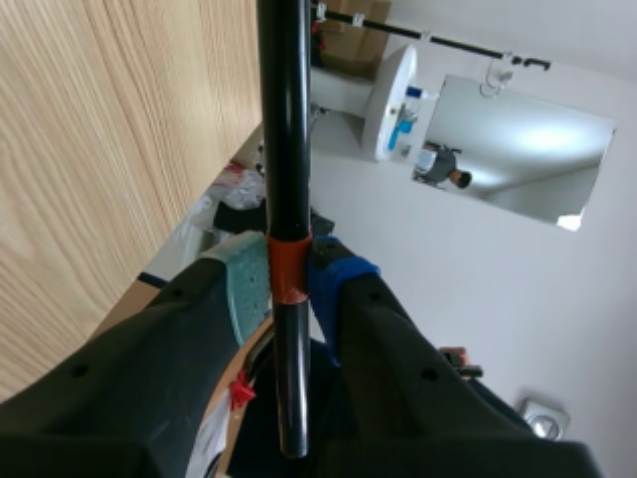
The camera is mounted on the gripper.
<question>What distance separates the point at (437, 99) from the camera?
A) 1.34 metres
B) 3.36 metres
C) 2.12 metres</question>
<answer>C) 2.12 metres</answer>
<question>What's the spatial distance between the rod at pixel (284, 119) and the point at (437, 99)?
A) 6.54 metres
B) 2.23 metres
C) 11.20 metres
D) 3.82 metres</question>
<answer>B) 2.23 metres</answer>
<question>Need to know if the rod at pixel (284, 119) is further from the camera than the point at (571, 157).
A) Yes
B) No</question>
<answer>B) No</answer>
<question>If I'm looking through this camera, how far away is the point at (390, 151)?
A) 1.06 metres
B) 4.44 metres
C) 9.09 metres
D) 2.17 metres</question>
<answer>D) 2.17 metres</answer>
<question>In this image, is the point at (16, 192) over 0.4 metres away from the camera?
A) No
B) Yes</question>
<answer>A) No</answer>
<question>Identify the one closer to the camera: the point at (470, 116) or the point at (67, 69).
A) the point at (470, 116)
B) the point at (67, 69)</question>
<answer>B) the point at (67, 69)</answer>
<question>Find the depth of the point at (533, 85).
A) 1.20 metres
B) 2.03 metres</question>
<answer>B) 2.03 metres</answer>
